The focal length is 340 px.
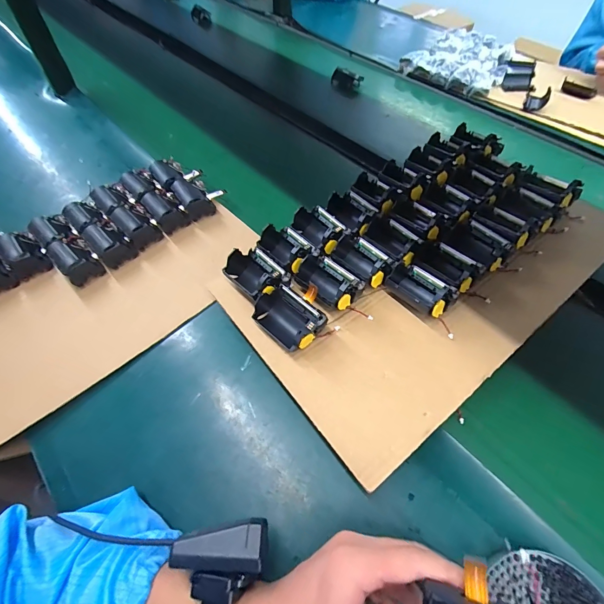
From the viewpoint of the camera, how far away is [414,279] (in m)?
0.422

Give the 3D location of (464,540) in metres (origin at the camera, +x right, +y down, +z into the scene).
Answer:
(0.151, 0.222, 0.319)

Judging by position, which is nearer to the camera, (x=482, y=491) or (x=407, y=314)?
(x=482, y=491)

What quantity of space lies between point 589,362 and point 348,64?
883 millimetres

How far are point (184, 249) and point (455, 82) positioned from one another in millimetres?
706

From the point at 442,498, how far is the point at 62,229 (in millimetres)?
606

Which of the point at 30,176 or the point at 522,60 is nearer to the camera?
the point at 30,176

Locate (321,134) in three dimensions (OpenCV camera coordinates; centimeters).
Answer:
(3.9, -33.9, 69.1)

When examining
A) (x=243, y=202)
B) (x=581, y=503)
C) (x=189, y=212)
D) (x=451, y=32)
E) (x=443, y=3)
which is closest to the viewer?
(x=581, y=503)

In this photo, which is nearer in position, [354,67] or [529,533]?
[529,533]

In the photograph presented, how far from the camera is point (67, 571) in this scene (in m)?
0.270

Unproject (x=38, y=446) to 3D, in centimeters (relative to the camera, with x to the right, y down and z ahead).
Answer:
(-30.6, 16.8, 39.8)

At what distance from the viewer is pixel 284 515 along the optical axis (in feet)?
1.110

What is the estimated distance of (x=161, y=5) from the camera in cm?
130.2

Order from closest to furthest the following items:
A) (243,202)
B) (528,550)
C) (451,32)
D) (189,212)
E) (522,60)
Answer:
(528,550) < (189,212) < (243,202) < (522,60) < (451,32)

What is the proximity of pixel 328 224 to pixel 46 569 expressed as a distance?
0.442m

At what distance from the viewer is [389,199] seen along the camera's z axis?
18.48 inches

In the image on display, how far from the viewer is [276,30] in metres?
1.046

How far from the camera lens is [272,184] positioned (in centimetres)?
64.1

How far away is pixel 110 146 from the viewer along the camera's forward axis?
65.2 cm

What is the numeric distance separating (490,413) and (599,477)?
0.369ft

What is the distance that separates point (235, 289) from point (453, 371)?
0.261 m

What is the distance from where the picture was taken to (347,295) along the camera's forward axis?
38.8cm
